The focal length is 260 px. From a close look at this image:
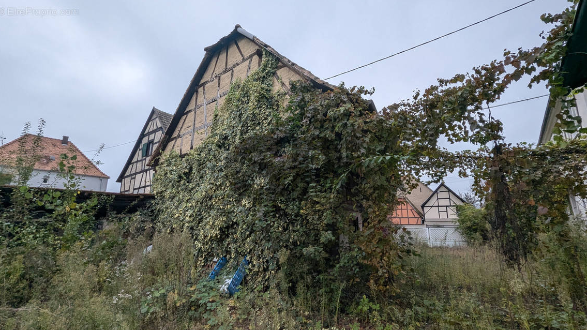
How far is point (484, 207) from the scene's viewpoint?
2880 mm

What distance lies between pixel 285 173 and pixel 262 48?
435 centimetres

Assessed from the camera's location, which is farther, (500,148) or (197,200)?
(197,200)

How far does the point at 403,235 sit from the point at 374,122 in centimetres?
153

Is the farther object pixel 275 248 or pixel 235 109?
pixel 235 109

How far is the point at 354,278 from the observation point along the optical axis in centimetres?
355

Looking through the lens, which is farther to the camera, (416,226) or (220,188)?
(416,226)

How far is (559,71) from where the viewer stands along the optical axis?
198cm

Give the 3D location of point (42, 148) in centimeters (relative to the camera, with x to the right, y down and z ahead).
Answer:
(-534, -35, 567)

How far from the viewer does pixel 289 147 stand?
4.57 meters

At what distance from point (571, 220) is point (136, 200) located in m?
10.3

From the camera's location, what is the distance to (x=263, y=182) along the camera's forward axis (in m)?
4.71

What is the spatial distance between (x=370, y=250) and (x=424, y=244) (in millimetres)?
3732

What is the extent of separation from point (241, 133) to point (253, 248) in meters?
2.82

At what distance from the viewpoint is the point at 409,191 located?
4.17m

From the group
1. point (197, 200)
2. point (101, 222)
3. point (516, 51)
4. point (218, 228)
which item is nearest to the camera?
point (516, 51)

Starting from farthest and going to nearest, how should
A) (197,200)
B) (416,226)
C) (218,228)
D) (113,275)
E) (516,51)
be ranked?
(416,226) → (197,200) → (218,228) → (113,275) → (516,51)

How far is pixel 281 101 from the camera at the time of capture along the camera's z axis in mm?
5775

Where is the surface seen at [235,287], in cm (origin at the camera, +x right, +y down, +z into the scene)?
(-101, 214, 456)

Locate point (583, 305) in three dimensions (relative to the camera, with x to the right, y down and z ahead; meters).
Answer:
(3.42, 1.66, 2.98)

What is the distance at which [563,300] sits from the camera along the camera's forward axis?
2.92 metres

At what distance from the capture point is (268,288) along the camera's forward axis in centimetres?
437

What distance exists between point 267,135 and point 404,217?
20.0m
